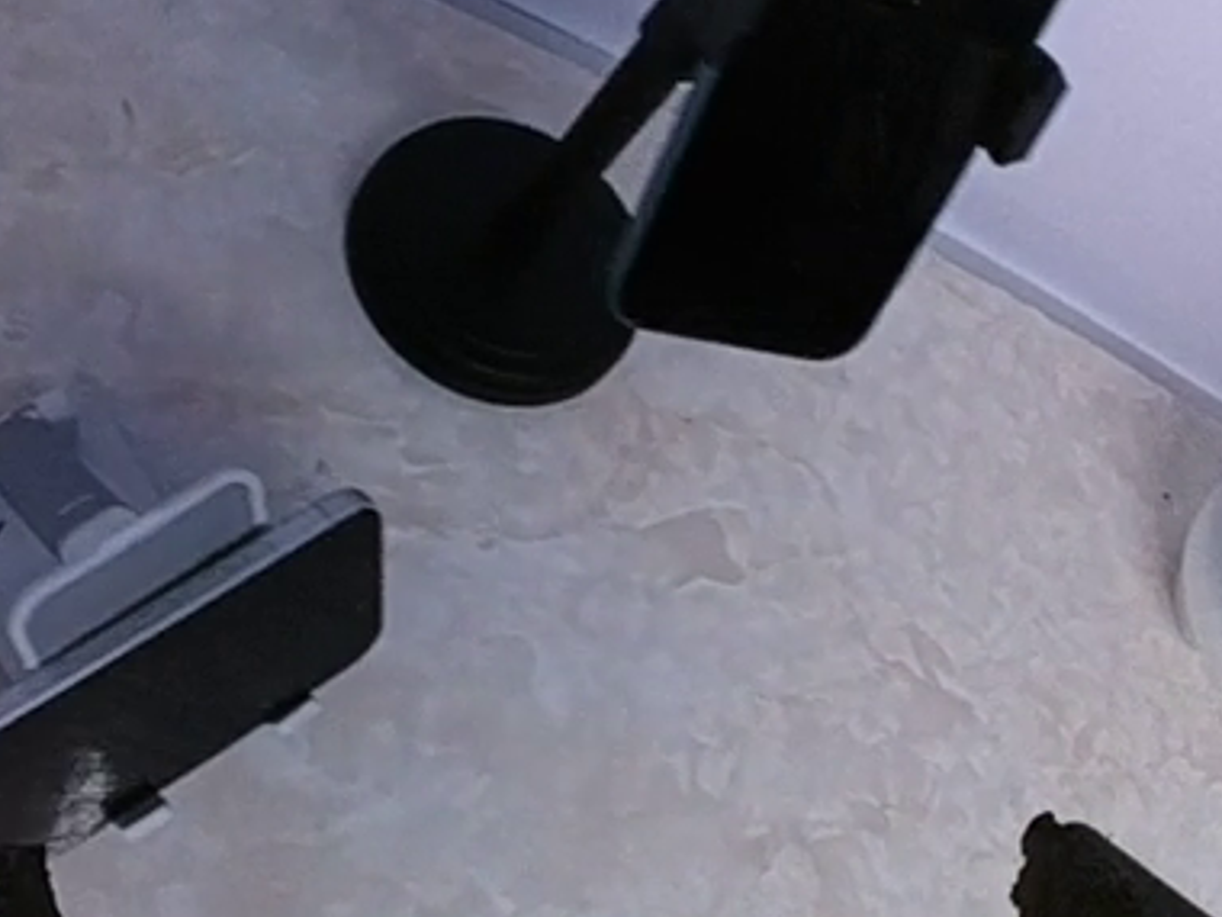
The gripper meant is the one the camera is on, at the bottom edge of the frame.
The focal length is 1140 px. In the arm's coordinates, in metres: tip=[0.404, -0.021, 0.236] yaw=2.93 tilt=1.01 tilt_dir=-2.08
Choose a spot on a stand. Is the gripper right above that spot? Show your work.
Stand: pixel (483, 226)
Going straight down, the gripper lands at: (194, 898)
Error right in the image ≈ 0.079 m
Error up in the image ≈ 0.226 m
Image right, in the arm's axes = (cos(yaw), sin(yaw)) = (cos(2.93), sin(2.93)) = (-0.978, 0.210)
Image up, in the arm's axes = (-sin(yaw), cos(yaw)) = (-0.210, -0.978)
Move = error right × image right + error up × image up = 0.079 × (-0.978, 0.210) + 0.226 × (-0.210, -0.978) = (-0.125, -0.204) m
Target = tip + move = (0.404, -0.021) + (-0.125, -0.204) = (0.279, -0.225) m
Length of the move = √((-0.125)² + (-0.204)²) = 0.239 m
Lined up (within 0.02 m)? 0.239 ≥ 0.02, so no
